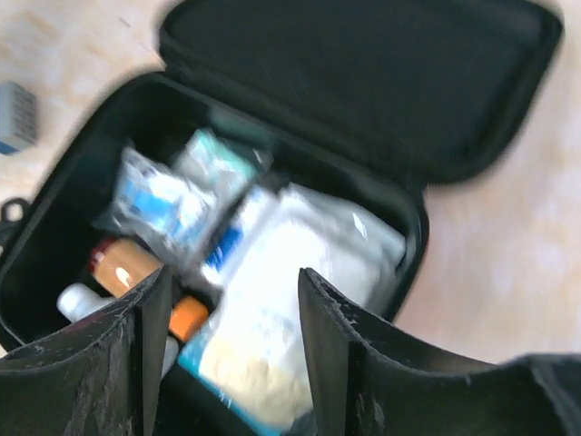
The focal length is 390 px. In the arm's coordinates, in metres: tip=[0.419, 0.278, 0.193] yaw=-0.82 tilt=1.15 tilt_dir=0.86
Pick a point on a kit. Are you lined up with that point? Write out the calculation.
Kit: at (377, 90)
Spot straight below the gripper: (282, 299)
Offset right in the picture ≈ 0.071 m
Offset up in the picture ≈ 0.130 m
Picture right, in the arm's axes = (cos(yaw), sin(yaw)) = (cos(-0.82), sin(-0.82)) = (0.682, -0.731)
Picture up, in the arm's axes = (-sin(yaw), cos(yaw)) = (0.731, 0.682)
Move = offset right * picture right + offset up * picture up = 0.071 * (0.682, -0.731) + 0.130 * (0.731, 0.682) = (0.143, 0.037) m
Target = tip + move = (0.419, 0.278) + (0.143, 0.037) = (0.562, 0.315) m
Distance to move = sqrt(0.143^2 + 0.037^2) = 0.148 m
Lined up (within 0.02 m)? 0.148 >= 0.02, so no
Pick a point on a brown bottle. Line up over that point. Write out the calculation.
Brown bottle: at (123, 263)
Spot straight below the gripper: (282, 299)
Offset right in the picture ≈ -0.123 m
Offset up in the picture ≈ 0.029 m
Picture right, in the arm's axes = (cos(yaw), sin(yaw)) = (cos(-0.82), sin(-0.82)) = (0.682, -0.731)
Picture up, in the arm's axes = (-sin(yaw), cos(yaw)) = (0.731, 0.682)
Move = offset right * picture right + offset up * picture up = -0.123 * (0.682, -0.731) + 0.029 * (0.731, 0.682) = (-0.063, 0.110) m
Target = tip + move = (0.419, 0.278) + (-0.063, 0.110) = (0.356, 0.388) m
Distance to move = sqrt((-0.063)^2 + 0.110^2) = 0.127 m
Lined up to begin with (within 0.02 m)? 0.127 >= 0.02, so no
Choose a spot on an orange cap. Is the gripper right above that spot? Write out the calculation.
Orange cap: at (190, 311)
Spot straight below the gripper: (282, 299)
Offset right in the picture ≈ -0.071 m
Offset up in the picture ≈ -0.007 m
Picture right, in the arm's axes = (cos(yaw), sin(yaw)) = (cos(-0.82), sin(-0.82)) = (0.682, -0.731)
Picture up, in the arm's axes = (-sin(yaw), cos(yaw)) = (0.731, 0.682)
Move = offset right * picture right + offset up * picture up = -0.071 * (0.682, -0.731) + (-0.007) * (0.731, 0.682) = (-0.054, 0.047) m
Target = tip + move = (0.419, 0.278) + (-0.054, 0.047) = (0.365, 0.325) m
Distance to move = sqrt((-0.054)^2 + 0.047^2) = 0.072 m
Lined up (within 0.02 m)? 0.072 >= 0.02, so no
